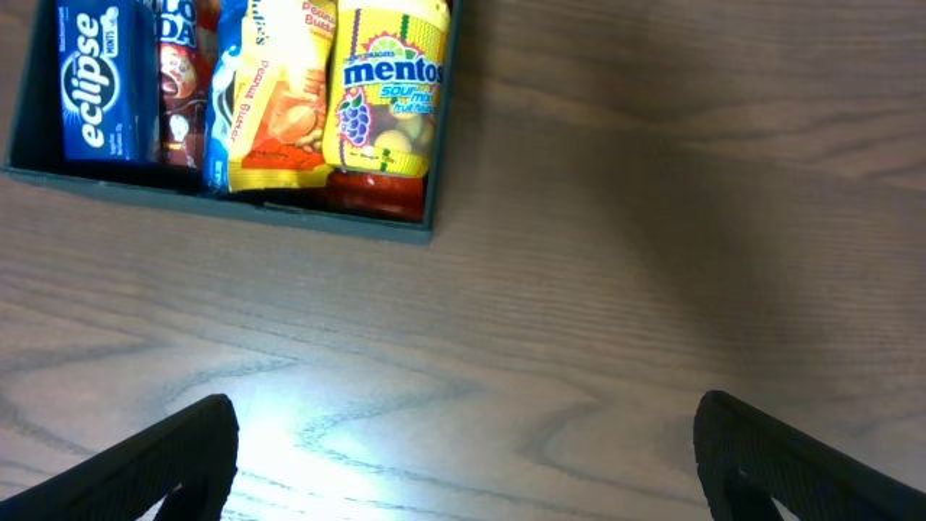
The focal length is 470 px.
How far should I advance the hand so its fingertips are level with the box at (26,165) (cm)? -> 14.2 cm
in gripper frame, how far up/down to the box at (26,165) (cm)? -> Up 2.0 cm
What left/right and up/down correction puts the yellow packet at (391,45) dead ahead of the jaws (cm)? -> Left 3.2 cm / up 7.1 cm
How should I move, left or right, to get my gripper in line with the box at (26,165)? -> Left
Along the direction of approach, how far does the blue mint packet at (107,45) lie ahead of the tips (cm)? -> 16.9 cm
